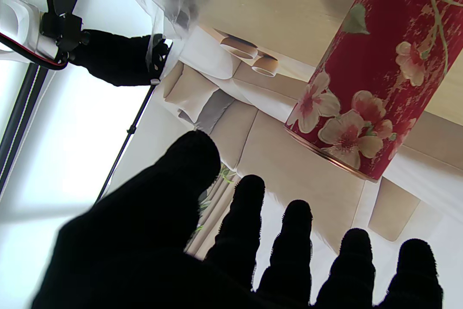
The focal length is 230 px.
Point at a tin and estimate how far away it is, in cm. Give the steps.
Location: (379, 81)
Endpoints: (335, 34), (433, 95)
Span in the image = sqrt((433 - 335)^2 + (95 - 34)^2) = 115 px
Real span: about 9.2 cm
Distance from the camera = focal length * real span / span in the image = 230 * 9.2 / 115 = 18.4 cm
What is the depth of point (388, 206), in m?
0.55
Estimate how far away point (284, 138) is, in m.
0.72
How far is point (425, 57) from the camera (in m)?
0.17
